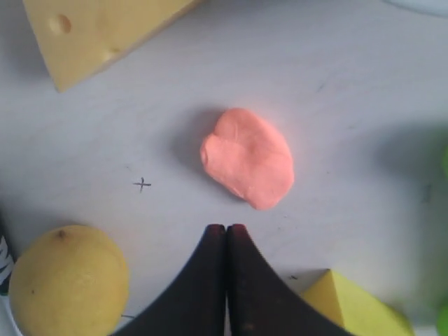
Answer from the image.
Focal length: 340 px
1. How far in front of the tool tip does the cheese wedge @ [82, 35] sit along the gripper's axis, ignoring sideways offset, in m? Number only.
0.043
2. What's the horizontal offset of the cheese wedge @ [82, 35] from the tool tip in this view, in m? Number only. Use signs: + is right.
-0.055
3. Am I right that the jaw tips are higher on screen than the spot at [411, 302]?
yes
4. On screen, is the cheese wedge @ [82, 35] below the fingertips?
no
